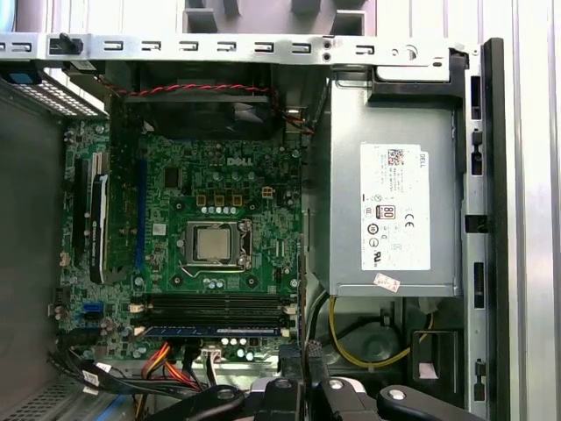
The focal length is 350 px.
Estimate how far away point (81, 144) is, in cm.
35.6
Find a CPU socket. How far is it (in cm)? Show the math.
Location: (216, 245)
Endpoints: (184, 244), (251, 244)
Apparent size = 251 - 184 = 67 px
True size ≈ 6.7 cm
Distance = focal length * true size / apparent size = 350 * 6.7 / 67 = 35.0 cm
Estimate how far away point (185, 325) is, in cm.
34.4
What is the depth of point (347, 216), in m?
0.214
